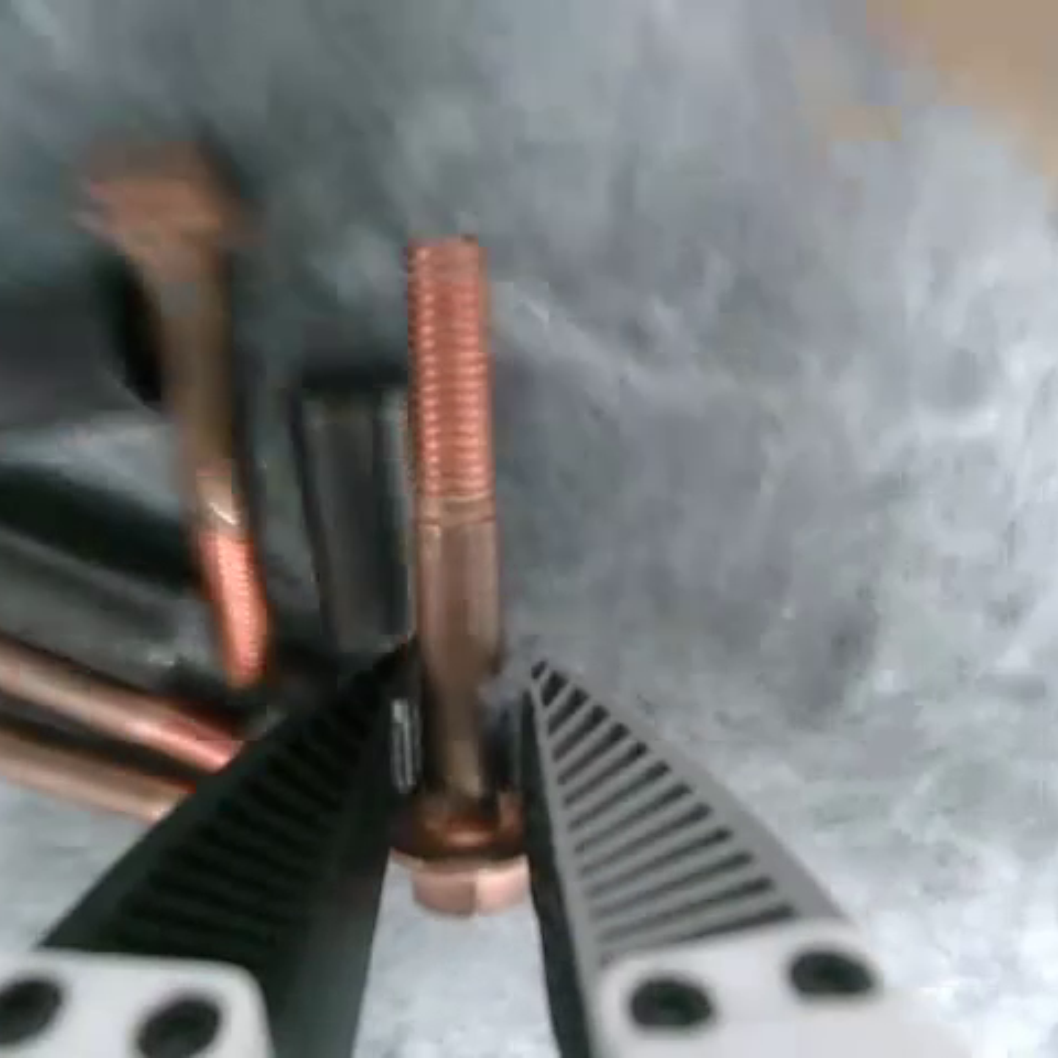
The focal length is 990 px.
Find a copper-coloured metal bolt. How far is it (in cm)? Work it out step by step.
Position in the image: (450, 419)
Edges: (449, 241), (463, 809)
Size in the image = √((463 − 449)² + (809 − 241)²) = 568 px
Physical size ≈ 6.9 cm
Depth = focal length × physical size ÷ size in the image = 990 × 6.9 ÷ 568 = 12.0 cm
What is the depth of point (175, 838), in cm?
9.4
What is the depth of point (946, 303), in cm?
13.7
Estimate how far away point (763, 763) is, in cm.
16.7
